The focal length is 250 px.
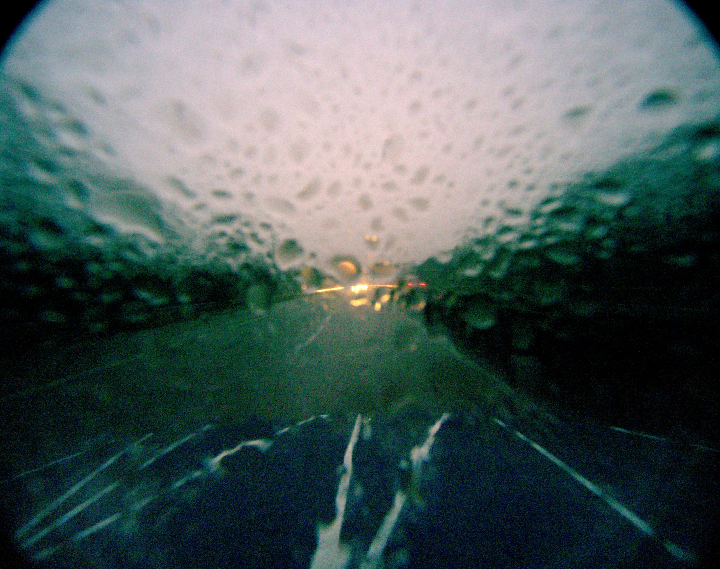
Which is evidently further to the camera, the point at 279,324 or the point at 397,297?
the point at 397,297

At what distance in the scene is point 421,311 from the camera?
1340cm

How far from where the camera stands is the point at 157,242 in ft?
137

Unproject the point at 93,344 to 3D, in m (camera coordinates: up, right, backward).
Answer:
(-1.90, -8.98, -8.47)

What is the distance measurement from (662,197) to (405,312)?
4101 cm

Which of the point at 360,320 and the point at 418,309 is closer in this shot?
the point at 360,320

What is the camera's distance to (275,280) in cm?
6906

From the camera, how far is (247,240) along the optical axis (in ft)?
168

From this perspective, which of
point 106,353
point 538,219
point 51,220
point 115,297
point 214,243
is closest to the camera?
point 106,353

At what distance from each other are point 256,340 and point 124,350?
3.67m

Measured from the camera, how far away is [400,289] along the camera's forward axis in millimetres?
27404

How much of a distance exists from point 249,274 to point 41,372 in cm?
5892

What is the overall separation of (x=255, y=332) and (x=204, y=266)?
37.0 m

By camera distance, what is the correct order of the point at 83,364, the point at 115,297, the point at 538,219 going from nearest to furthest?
1. the point at 83,364
2. the point at 115,297
3. the point at 538,219

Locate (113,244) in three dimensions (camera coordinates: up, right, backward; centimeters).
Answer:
(628, -3635, -3702)

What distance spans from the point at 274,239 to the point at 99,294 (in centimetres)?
3651

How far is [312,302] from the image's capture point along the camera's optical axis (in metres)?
26.1

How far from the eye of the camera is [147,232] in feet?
168

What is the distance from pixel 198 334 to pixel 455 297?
10650 millimetres

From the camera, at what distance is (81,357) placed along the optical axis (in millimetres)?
6817

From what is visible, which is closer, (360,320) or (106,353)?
(106,353)

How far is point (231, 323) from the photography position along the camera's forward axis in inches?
478

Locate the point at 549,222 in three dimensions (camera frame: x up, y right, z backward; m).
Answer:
(10.98, 31.79, -42.70)
